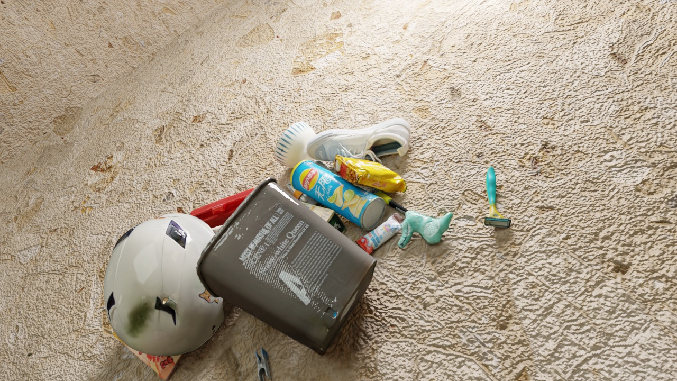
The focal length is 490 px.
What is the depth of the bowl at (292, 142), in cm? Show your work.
Edge pixels: (307, 124), (284, 166)
Real span parallel to the image plane ≈ 11.5 cm
Span in pixels = √((307 − 284)² + (166 − 124)²) = 48 px
Depth = focal length × real span ÷ span in pixels = 490 × 11.5 ÷ 48 = 117.4 cm
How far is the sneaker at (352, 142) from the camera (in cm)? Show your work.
Edge pixels: (306, 144), (410, 136)
Real span parallel to the image plane ≈ 23.1 cm
Span in pixels = √((410 − 306)² + (144 − 136)²) = 104 px
Depth = focal length × real span ÷ span in pixels = 490 × 23.1 ÷ 104 = 108.8 cm
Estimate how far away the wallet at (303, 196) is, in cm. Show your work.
Edge pixels: (318, 161), (303, 202)
Real span parallel to the image plane ≈ 9.9 cm
Span in pixels = √((318 − 303)² + (202 − 161)²) = 44 px
Depth = focal length × real span ÷ span in pixels = 490 × 9.9 ÷ 44 = 110.2 cm
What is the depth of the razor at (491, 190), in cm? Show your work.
Edge pixels: (492, 166), (490, 226)
Real span parallel to the image plane ≈ 10.4 cm
Span in pixels = √((492 − 490)² + (226 − 166)²) = 60 px
Depth = focal length × real span ÷ span in pixels = 490 × 10.4 ÷ 60 = 84.9 cm
